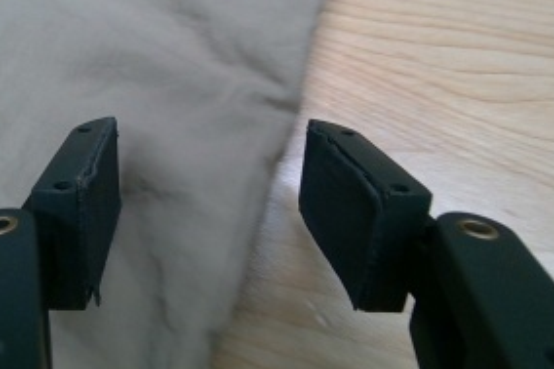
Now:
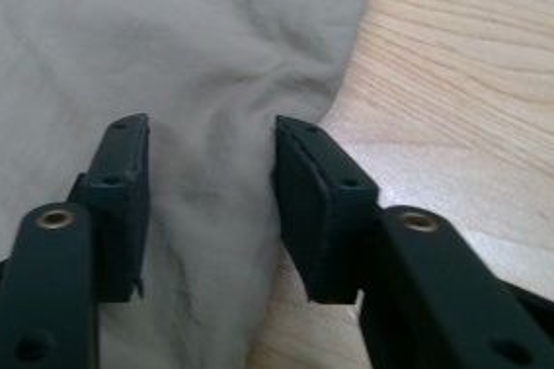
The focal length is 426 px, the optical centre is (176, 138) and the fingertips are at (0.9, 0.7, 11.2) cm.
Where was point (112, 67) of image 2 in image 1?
[87, 92]
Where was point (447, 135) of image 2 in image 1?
[410, 141]
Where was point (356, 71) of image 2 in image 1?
[316, 86]
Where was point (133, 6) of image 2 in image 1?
[104, 42]
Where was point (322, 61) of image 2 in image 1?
[277, 80]
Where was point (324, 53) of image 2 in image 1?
[278, 72]
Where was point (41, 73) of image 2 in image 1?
[19, 101]
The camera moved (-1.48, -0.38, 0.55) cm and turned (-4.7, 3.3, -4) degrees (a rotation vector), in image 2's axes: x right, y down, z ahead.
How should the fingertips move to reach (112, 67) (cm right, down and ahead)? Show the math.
Same point in image 1: (87, 92)
Lens distortion: small
With the camera's turn undone = (87, 92) rotated by (4.7, -3.3, 4) degrees = (64, 48)
Parallax in x = 64 - 112 = -48 px
Pixels from centre = 64 - 176 = -112 px
Depth = (focal length * move right - pixels from centre * move ahead) / parallax = (426 * (-1.48) - (-112) * 0.55) / (-48) = (-630.48 - (-61.6)) / (-48) = -568.88 / (-48) = 11.9 cm
Right of the camera = (x - centre x) * depth / focal length = (112 - 176) * 11.9 / 426 = -1.8 cm
Down from the camera = (y - centre y) * depth / focal length = (67 - 138) * 11.9 / 426 = -2.0 cm
Offset = (right, down, depth) - fingertips = (-1.8, -2.0, 11.9) - (0.9, 0.7, 11.2) = (-2.7, -2.7, 0.7) cm
Between the fingers? no
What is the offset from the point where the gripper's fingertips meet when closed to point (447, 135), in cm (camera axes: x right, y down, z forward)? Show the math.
Same point in image 1: (410, 141)
Lens distortion: small
With the camera's turn undone = (410, 141) rotated by (4.7, -3.3, 4) degrees = (380, 121)
Parallax in x = 380 - 447 = -67 px
Pixels from centre = 380 - 176 = 204 px
Depth = (focal length * move right - pixels from centre * move ahead) / parallax = (426 * (-1.48) - 204 * 0.55) / (-67) = (-630.48 - 112.2) / (-67) = -742.68 / (-67) = 11.1 cm
Right of the camera = (x - centre x) * depth / focal length = (447 - 176) * 11.1 / 426 = 7.1 cm
Down from the camera = (y - centre y) * depth / focal length = (135 - 138) * 11.1 / 426 = -0.1 cm
Offset = (right, down, depth) - fingertips = (7.1, -0.1, 11.1) - (0.9, 0.7, 11.2) = (6.2, -0.8, -0.1) cm
Between the fingers? no
